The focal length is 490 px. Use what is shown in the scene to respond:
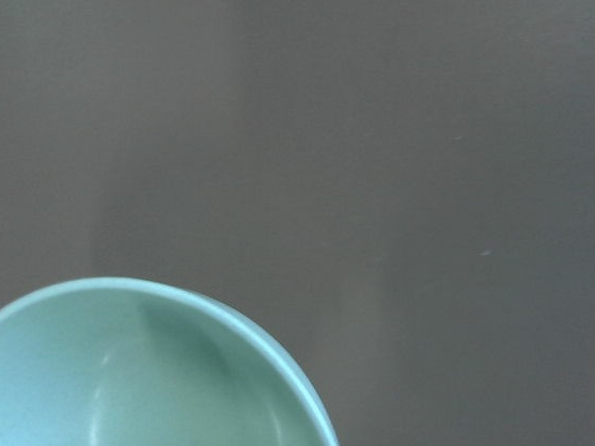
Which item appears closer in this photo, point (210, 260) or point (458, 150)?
point (458, 150)

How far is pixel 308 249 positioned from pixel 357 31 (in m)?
0.114

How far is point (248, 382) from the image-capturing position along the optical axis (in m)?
0.200

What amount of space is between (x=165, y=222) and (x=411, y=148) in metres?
0.144

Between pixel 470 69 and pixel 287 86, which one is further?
pixel 287 86

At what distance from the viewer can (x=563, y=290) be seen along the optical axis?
21.6 cm

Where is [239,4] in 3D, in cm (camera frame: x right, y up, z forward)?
(-3.2, 12.2, 27.5)

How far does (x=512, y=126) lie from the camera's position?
226mm

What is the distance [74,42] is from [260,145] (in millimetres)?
149

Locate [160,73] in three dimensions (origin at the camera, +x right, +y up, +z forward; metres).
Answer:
(-0.081, 0.089, 0.291)

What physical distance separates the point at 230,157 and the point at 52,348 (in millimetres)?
132

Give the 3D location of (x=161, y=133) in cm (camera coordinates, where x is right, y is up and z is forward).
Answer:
(-7.9, 5.2, 28.9)

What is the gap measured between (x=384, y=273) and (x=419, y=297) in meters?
0.020

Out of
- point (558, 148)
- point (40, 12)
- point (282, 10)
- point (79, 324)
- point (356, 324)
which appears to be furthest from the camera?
point (40, 12)

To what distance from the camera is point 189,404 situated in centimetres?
19.9

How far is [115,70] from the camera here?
30.2cm

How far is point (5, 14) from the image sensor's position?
13.20 inches

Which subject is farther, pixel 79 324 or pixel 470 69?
pixel 470 69

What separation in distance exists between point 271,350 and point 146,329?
0.167ft

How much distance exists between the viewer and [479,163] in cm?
23.0

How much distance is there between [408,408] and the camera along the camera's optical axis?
0.774 ft

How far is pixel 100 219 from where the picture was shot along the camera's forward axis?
30.1cm

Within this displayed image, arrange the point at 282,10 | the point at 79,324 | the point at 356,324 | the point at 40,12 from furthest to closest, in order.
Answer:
1. the point at 40,12
2. the point at 282,10
3. the point at 356,324
4. the point at 79,324
